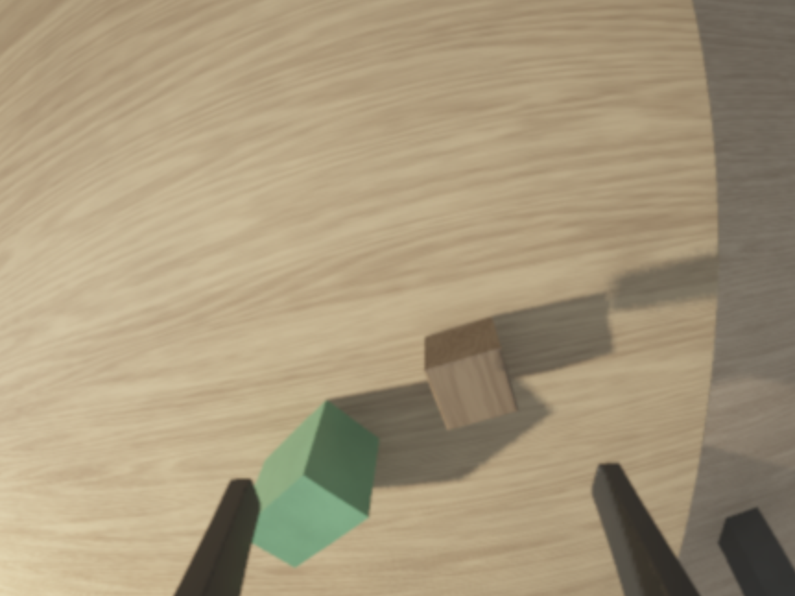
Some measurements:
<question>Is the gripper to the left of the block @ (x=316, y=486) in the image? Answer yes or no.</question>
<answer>no</answer>
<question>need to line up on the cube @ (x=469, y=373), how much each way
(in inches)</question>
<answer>0.6 in to the right and 0.3 in up should do it.</answer>
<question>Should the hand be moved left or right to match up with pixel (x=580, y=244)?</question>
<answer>The answer is right.</answer>
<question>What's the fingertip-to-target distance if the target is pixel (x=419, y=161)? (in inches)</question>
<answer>Something like 4.0 in.</answer>
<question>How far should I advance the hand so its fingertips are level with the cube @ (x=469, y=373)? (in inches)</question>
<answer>I'd say 1.7 in.</answer>
